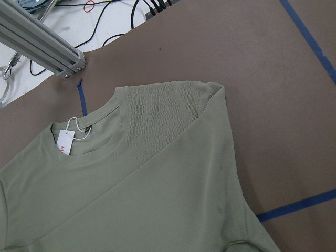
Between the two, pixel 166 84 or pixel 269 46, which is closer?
pixel 269 46

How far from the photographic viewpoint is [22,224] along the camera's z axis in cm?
46.2

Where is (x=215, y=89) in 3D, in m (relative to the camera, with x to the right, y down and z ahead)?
(0.075, -0.058, 0.387)

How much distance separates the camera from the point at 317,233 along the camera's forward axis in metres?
0.290

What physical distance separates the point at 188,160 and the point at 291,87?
18.4 centimetres

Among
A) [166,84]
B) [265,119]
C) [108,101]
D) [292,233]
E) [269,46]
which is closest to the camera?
[292,233]

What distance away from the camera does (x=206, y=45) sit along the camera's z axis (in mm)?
419

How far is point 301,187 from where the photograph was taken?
31.0cm

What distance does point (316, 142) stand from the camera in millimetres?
318

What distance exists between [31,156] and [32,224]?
135 mm

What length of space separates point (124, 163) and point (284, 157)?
0.816ft

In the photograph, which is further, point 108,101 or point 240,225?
point 108,101

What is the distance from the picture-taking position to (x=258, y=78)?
0.369 meters

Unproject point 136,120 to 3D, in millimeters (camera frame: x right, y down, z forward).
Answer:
(-57, -7, 429)

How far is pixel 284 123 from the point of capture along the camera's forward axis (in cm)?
33.8

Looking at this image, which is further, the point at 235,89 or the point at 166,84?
the point at 166,84

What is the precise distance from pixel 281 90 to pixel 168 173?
0.208 meters

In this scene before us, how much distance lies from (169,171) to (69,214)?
0.203 metres

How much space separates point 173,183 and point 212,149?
0.080 meters

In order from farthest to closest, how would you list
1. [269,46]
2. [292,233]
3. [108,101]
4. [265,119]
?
[108,101] → [269,46] → [265,119] → [292,233]

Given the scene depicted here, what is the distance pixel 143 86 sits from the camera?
1.458 ft

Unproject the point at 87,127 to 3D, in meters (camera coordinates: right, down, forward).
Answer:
(-0.155, 0.005, 0.464)

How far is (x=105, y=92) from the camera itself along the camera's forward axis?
47.6cm
